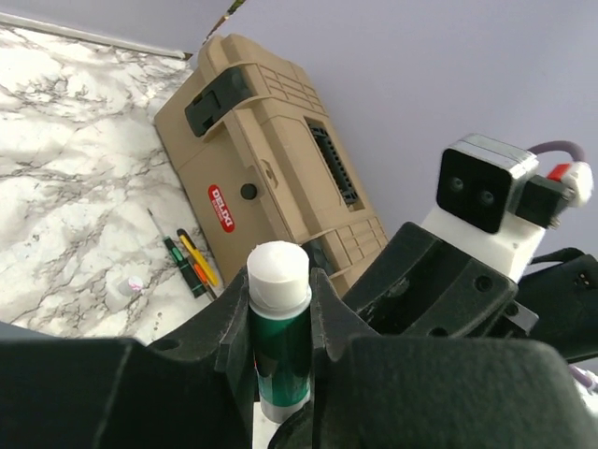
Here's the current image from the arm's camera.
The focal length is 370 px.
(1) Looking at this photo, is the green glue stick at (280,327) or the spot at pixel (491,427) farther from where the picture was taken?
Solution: The more distant is the green glue stick at (280,327).
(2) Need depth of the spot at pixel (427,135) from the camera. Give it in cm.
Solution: That's 66.4cm.
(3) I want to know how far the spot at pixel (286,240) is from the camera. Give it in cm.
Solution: Close to 47.9cm.
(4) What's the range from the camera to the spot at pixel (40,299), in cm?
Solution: Maybe 37.5cm.
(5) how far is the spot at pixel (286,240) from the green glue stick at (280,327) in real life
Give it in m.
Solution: Somewhere around 0.372m.
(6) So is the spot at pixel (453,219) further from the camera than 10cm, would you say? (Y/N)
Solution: Y
